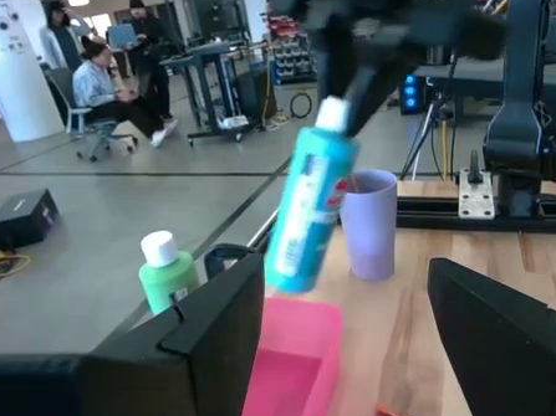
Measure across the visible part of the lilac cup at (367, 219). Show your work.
Actual span ≈ 14.5 cm
Edges: (365, 279), (370, 169)
Apparent span = √((370 − 365)² + (279 − 169)²) = 110 px
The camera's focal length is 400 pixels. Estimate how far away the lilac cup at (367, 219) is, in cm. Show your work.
Depth = focal length × actual span / apparent span = 400 × 14.5 / 110 = 52.7 cm
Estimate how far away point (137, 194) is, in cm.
329.1
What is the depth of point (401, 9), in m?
0.266
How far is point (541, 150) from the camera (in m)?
0.512
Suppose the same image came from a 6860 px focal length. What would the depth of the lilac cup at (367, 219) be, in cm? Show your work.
Depth = focal length × actual span / apparent span = 6860 × 14.5 / 110 = 904.3 cm
